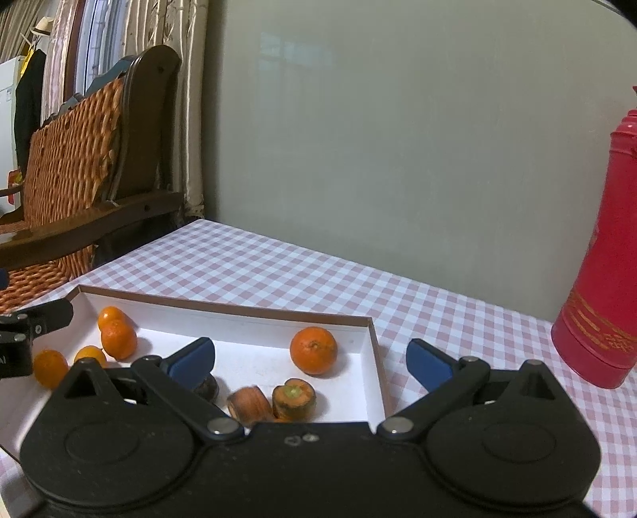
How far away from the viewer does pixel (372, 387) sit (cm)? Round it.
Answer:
22 centimeters
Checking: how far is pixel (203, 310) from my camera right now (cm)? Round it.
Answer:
27 centimeters
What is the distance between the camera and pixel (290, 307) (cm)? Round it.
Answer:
35 centimeters
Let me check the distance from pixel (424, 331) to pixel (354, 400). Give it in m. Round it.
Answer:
0.14 meters
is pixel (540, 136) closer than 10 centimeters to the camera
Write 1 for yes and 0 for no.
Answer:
0
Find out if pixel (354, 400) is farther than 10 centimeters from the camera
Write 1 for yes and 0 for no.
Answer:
1
